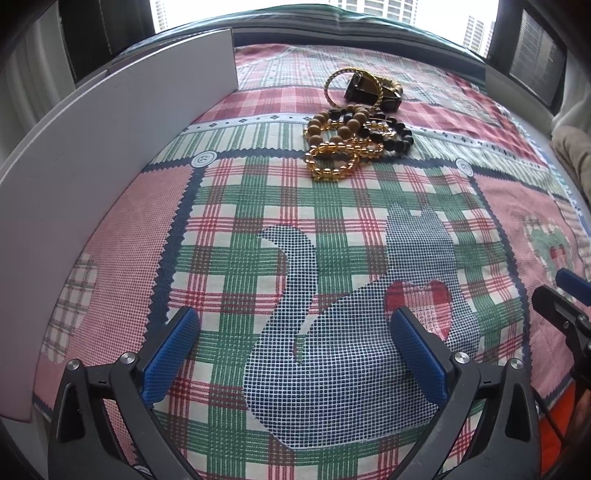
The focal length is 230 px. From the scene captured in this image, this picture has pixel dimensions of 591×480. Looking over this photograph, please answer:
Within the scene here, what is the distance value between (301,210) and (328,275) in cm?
4.7

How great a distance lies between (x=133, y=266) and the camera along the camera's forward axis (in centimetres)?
12.0

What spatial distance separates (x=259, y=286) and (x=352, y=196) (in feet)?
0.281

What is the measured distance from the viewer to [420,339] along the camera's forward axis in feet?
0.248

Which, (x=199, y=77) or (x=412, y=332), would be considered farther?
(x=199, y=77)

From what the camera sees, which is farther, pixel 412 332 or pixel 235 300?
pixel 235 300

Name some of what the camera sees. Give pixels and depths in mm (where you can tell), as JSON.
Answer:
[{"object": "thin gold bangle", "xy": [353, 87]}, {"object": "plaid patchwork cloth", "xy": [259, 229], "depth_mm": 134}, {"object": "amber bead bracelet", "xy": [331, 163]}, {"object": "long white box wall", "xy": [111, 148], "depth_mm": 127}]

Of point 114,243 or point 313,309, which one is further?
point 114,243

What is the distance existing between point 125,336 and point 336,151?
0.616ft

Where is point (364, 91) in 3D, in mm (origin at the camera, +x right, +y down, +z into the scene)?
(81, -175, 208)

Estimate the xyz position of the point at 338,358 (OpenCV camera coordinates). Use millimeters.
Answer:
(21, 52, 93)

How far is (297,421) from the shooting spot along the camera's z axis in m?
0.077

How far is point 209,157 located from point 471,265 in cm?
21.6

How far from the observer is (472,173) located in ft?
0.546

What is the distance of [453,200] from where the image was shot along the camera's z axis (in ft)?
0.491

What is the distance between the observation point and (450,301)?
107mm

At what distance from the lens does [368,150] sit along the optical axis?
163 mm

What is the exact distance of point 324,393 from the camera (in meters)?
0.083
